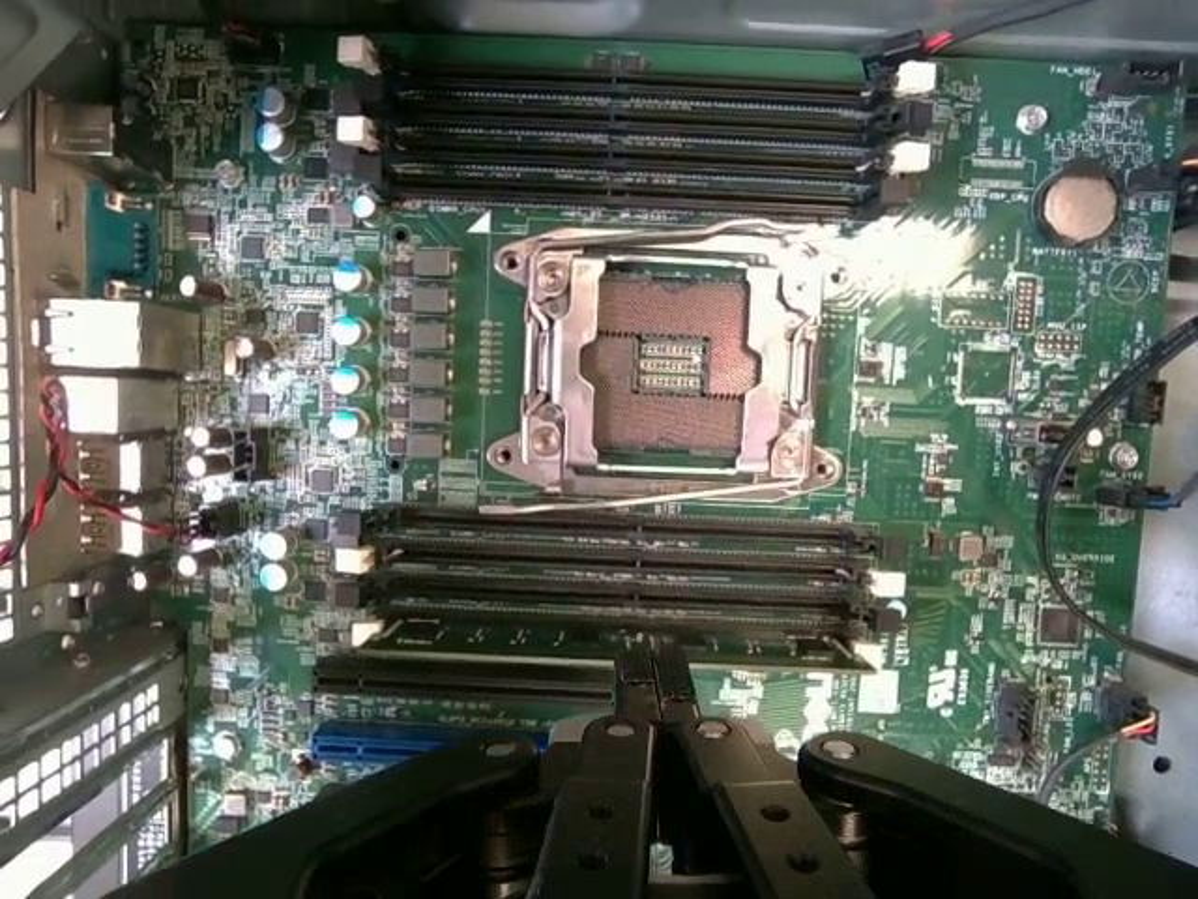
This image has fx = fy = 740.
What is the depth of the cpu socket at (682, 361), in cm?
21.0
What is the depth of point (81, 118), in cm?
18.7
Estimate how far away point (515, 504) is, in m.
0.216
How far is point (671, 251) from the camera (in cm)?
20.9
